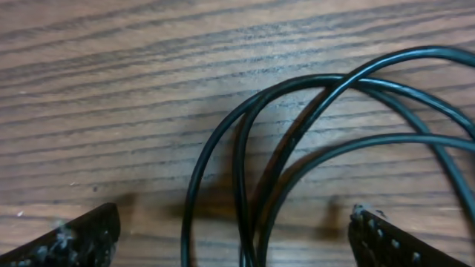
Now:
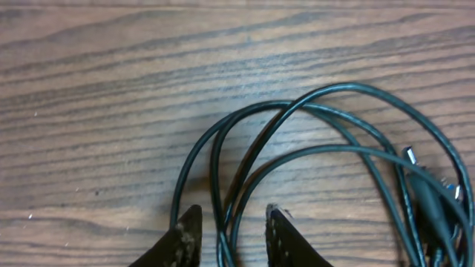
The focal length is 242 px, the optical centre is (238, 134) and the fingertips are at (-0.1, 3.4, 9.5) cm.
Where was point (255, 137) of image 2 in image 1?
[291, 123]
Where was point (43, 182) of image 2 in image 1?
[33, 174]
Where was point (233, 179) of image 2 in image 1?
[262, 175]
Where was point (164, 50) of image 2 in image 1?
[175, 12]
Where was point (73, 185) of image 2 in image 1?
[68, 179]
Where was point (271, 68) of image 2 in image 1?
[313, 33]
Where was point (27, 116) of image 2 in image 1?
[13, 94]
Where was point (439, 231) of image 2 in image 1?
out of view
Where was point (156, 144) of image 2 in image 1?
[165, 131]
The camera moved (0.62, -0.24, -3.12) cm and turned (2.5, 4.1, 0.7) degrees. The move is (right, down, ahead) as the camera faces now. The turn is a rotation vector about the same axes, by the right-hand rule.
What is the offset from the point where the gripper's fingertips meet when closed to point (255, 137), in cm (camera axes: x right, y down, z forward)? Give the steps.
Match in image 1: (291, 123)
Lens distortion: small
Corrected for the turn = (291, 123) rotated by (-2.5, -4.1, -0.7) degrees = (273, 133)
Parallax in x = 273 - 255 = 18 px
Pixels from centre = 273 - 238 = 35 px
Depth = (focal length * move right - pixels from centre * move ahead) / parallax = (242 * 0.62 - 35 * (-3.12)) / 18 = (150.04 - (-109.2)) / 18 = 259.24 / 18 = 14.4 cm
Right of the camera = (x - centre x) * depth / focal length = (255 - 238) * 14.4 / 242 = 1.0 cm
Down from the camera = (y - centre y) * depth / focal length = (137 - 134) * 14.4 / 242 = 0.2 cm
From the fingertips = (right, down, depth) - fingertips = (1.0, 0.2, 14.4) - (-0.1, 3.4, 9.5) = (1.1, -3.2, 4.9) cm
Would closing now pinch that exact spot? no
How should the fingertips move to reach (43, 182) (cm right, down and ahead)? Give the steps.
Match in image 1: (33, 174)
Lens distortion: small
Corrected for the turn = (33, 174) rotated by (-2.5, -4.1, -0.7) degrees = (0, 191)
Parallax in x = 0 - 43 = -43 px
Pixels from centre = 0 - 238 = -238 px
Depth = (focal length * move right - pixels from centre * move ahead) / parallax = (242 * 0.62 - (-238) * (-3.12)) / (-43) = (150.04 - 742.56) / (-43) = -592.52 / (-43) = 13.8 cm
Right of the camera ~ -11.3 cm
Down from the camera ~ 2.8 cm
From the fingertips = (right, down, depth) - fingertips = (-11.3, 2.8, 13.8) - (-0.1, 3.4, 9.5) = (-11.2, -0.6, 4.3) cm
Would closing now pinch that exact spot? no
